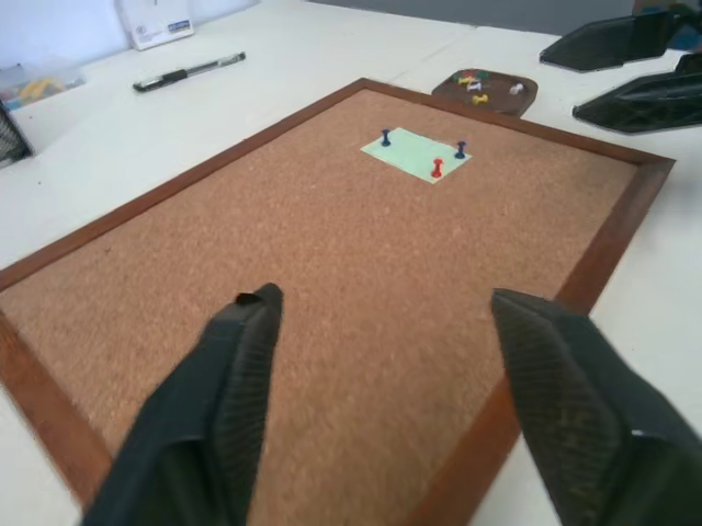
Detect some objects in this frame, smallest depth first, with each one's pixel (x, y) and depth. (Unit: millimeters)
1. brown cork board: [391, 403]; 187 mm
2. light green paper: [408, 151]; 341 mm
3. black mesh holder: [13, 147]; 388 mm
4. small brown tray: [496, 86]; 426 mm
5. clear plastic container: [21, 86]; 484 mm
6. black pen: [154, 83]; 494 mm
7. white box: [147, 24]; 594 mm

